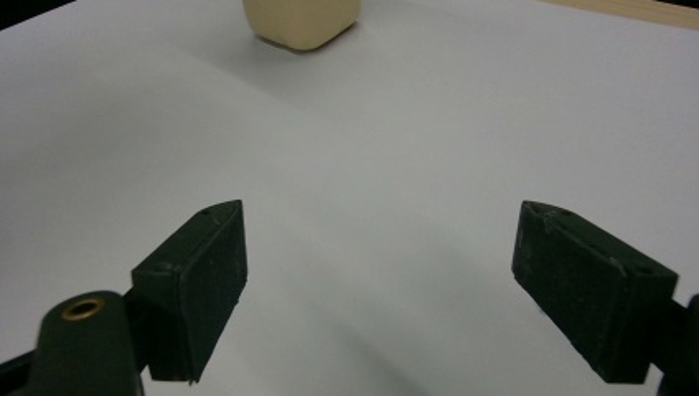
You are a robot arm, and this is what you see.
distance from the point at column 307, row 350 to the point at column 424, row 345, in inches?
2.0 in
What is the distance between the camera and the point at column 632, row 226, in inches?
6.9 in
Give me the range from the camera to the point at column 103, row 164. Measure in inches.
9.3 in
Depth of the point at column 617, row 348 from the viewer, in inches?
2.7 in
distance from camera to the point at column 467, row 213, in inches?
7.5 in
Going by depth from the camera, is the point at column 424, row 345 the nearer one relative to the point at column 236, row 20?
yes
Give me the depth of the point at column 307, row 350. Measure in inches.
6.0 in
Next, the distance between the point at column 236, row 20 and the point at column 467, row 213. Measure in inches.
11.8 in
